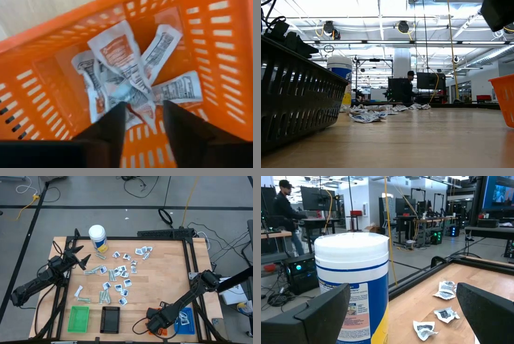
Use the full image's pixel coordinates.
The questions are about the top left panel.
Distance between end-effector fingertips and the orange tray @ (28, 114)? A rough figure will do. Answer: About 3 inches.
